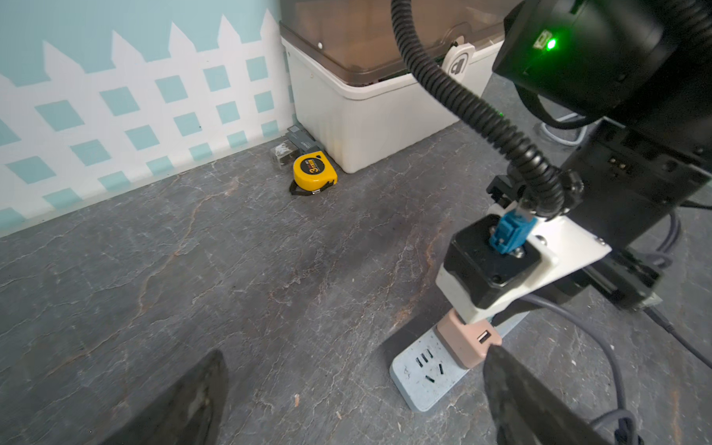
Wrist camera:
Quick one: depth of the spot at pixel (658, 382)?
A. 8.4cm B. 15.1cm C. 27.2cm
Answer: C
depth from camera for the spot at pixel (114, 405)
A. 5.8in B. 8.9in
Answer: B
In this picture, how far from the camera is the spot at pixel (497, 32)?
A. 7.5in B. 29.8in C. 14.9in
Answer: C
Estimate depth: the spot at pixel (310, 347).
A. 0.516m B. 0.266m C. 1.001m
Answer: B
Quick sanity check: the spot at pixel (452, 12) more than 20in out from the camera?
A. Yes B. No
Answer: B
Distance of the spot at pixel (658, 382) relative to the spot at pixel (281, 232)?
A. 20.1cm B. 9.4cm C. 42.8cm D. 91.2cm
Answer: C
